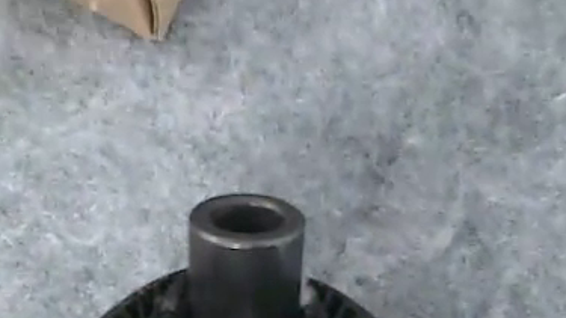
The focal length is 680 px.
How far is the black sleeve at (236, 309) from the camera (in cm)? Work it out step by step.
Actual span ~ 2.0 cm
Opposite edges: (190, 309), (304, 309)
Apparent span = 304 - 190 = 114 px
Distance = focal length * actual span / apparent span = 680 * 2.0 / 114 = 11.9 cm
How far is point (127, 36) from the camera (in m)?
0.151
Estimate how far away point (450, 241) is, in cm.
15.5
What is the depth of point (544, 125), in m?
0.159
